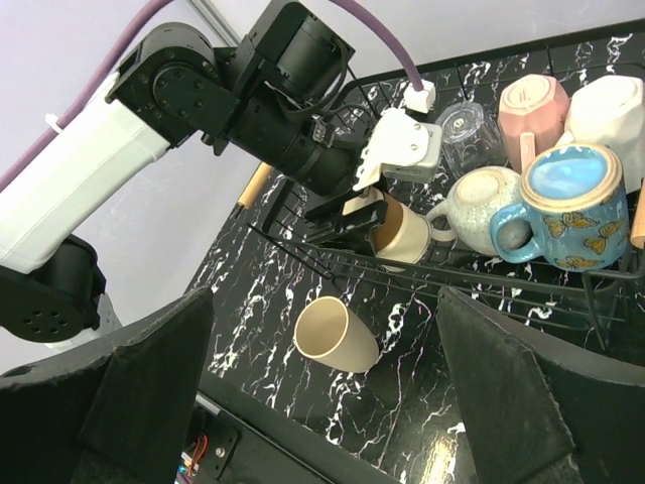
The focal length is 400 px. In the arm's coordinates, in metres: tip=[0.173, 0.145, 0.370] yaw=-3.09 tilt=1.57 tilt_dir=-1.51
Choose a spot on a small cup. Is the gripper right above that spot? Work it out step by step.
Small cup: pixel (348, 352)
Spot straight below the gripper: (533, 463)
Offset right in the picture ≈ -0.153 m
Offset up in the picture ≈ 0.123 m
Picture right, in the arm's axes = (cos(yaw), sin(yaw)) = (cos(-3.09), sin(-3.09)) = (-0.999, -0.052)
Picture up, in the arm's axes = (-sin(yaw), cos(yaw)) = (0.052, -0.999)
Move = offset right × picture right + offset up × picture up = -0.153 × (-0.999, -0.052) + 0.123 × (0.052, -0.999) = (0.159, -0.115) m
Target = tip + move = (0.173, 0.145) + (0.159, -0.115) = (0.332, 0.030) m
Length of the move = √(0.159² + (-0.115)²) = 0.196 m
Lined up (within 0.02 m)? 0.196 ≥ 0.02, so no
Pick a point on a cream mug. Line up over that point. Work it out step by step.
Cream mug: pixel (489, 189)
Spot straight below the gripper: (533, 463)
Offset right in the picture ≈ 0.057 m (as if seen from straight overhead; perspective puts the point's pixel left of the landing spot)
Offset up in the picture ≈ 0.250 m
Picture right, in the arm's axes = (cos(yaw), sin(yaw)) = (cos(-3.09), sin(-3.09)) = (-0.999, -0.052)
Picture up, in the arm's axes = (-sin(yaw), cos(yaw)) = (0.052, -0.999)
Move = offset right × picture right + offset up × picture up = 0.057 × (-0.999, -0.052) + 0.250 × (0.052, -0.999) = (-0.044, -0.253) m
Target = tip + move = (0.173, 0.145) + (-0.044, -0.253) = (0.129, -0.108) m
Length of the move = √((-0.044)² + (-0.253)²) = 0.257 m
Already lined up (within 0.02 m)? 0.257 ≥ 0.02, so no
